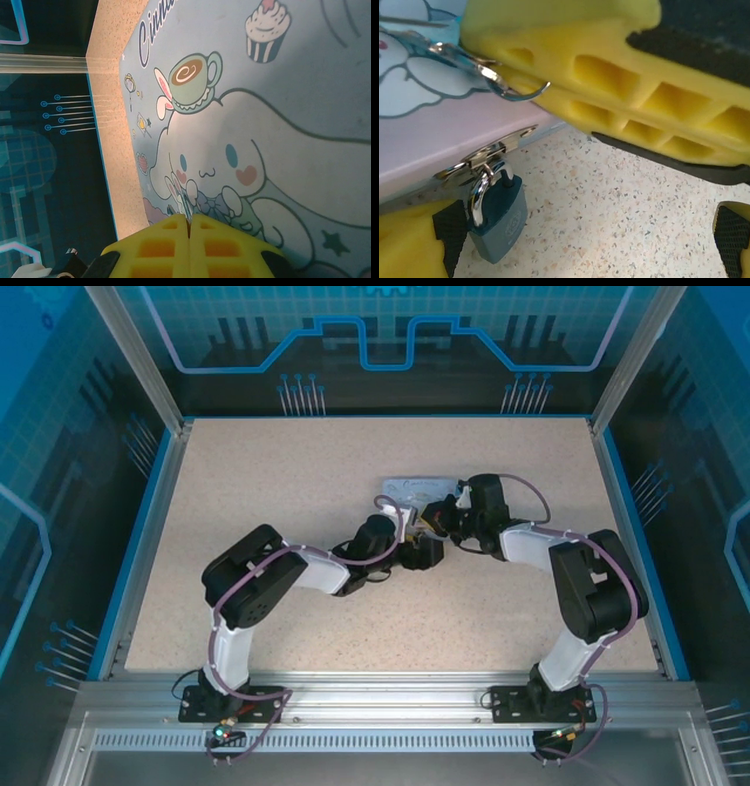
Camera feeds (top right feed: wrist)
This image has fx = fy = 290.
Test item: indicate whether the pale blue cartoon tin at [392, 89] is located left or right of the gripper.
With respect to the fingers, the pale blue cartoon tin at [392, 89] is located on the left.

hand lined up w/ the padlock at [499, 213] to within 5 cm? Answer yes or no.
yes

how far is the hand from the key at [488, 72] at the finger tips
Right now, the key at [488, 72] is 6.0 cm from the gripper tips.

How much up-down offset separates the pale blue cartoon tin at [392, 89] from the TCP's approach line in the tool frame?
The gripper's vertical error to the pale blue cartoon tin at [392, 89], expressed in its own frame, is 5.2 cm up.

